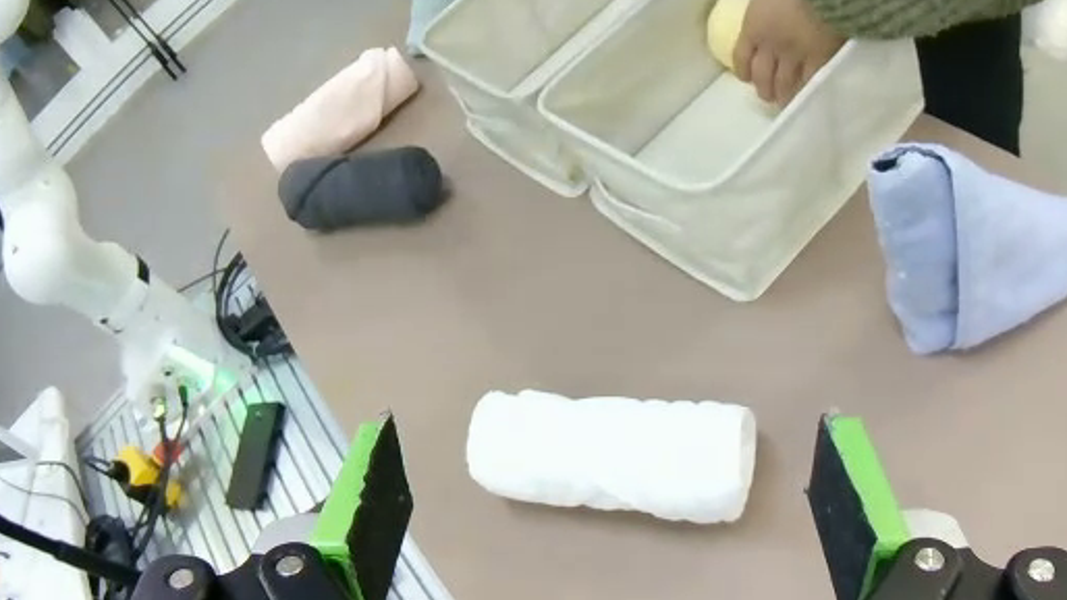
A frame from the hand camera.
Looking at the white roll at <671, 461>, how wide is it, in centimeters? 8.1 cm
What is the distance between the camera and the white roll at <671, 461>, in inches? 18.7 in
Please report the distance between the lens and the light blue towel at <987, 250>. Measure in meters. 0.446 m
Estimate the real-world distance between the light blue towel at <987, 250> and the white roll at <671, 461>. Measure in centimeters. 25.0 cm
